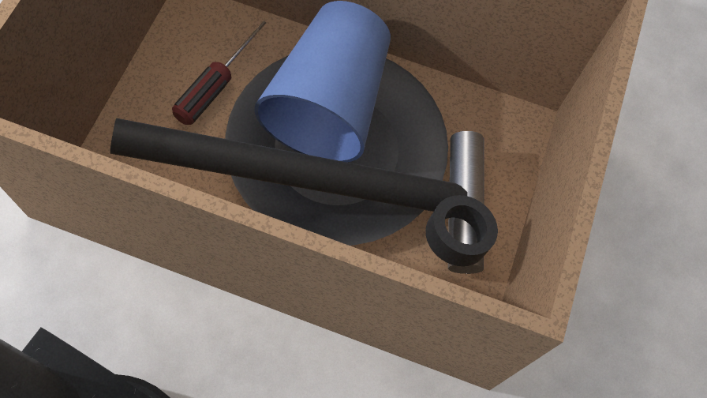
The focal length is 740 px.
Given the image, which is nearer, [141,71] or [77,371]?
[77,371]

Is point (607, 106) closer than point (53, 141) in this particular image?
No

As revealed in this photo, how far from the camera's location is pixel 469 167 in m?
0.578

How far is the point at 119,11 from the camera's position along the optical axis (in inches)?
23.14

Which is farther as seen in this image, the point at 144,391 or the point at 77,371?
the point at 144,391

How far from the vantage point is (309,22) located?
2.161ft

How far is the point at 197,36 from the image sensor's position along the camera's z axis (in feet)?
2.141

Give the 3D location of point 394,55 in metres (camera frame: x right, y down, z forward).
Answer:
(0.036, -0.127, 0.658)

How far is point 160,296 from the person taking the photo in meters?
0.563

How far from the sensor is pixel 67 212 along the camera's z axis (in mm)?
525

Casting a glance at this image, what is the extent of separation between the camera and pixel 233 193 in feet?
1.959

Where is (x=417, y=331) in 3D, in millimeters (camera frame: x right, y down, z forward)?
(41, 85, 477)

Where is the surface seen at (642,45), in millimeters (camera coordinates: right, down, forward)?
(267, -141, 683)

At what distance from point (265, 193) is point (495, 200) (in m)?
0.188

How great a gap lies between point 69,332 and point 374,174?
25.5 cm

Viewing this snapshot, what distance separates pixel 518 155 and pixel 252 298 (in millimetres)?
253

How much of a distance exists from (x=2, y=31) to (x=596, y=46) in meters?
0.410

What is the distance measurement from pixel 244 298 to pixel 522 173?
9.89 inches

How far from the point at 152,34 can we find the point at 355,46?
20.2cm

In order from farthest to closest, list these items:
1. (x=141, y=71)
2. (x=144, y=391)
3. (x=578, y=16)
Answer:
(x=141, y=71), (x=578, y=16), (x=144, y=391)

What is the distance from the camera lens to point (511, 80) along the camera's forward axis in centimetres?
63.1

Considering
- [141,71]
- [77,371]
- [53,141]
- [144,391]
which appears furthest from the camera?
[141,71]

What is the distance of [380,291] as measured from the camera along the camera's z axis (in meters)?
0.430
